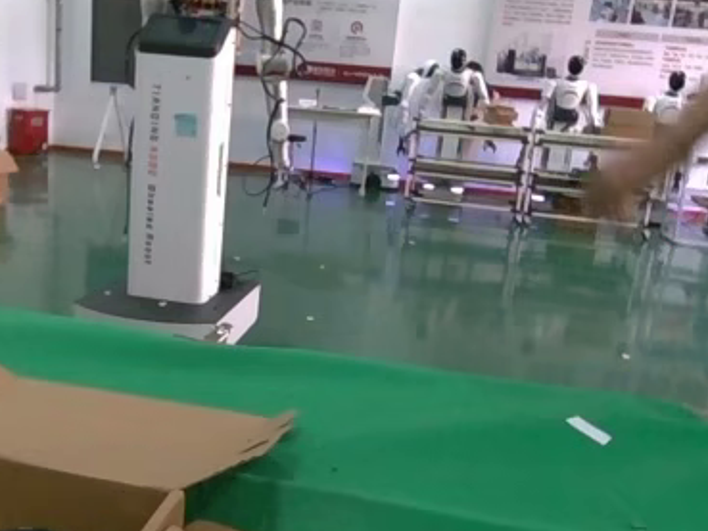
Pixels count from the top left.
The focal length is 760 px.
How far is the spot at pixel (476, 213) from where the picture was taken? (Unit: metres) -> About 6.155 metres.
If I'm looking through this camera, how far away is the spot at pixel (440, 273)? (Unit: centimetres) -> The spot at pixel (440, 273) sits about 442.1 centimetres away.
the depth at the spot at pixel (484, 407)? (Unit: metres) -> The spot at pixel (484, 407) sits about 0.709 metres away.
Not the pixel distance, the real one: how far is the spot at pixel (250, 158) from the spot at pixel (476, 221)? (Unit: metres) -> About 1.935 metres.
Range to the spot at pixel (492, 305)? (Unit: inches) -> The spot at pixel (492, 305) sits about 155.4 inches away.
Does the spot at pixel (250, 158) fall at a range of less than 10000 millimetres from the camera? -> yes
